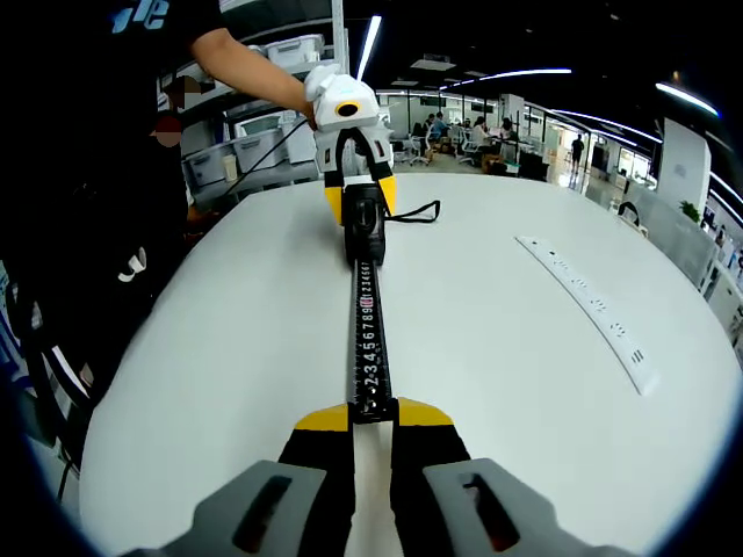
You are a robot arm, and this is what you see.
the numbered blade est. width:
0.020 m
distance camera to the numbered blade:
0.131 m
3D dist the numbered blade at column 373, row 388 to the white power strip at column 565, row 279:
0.278 m
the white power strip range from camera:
0.244 m
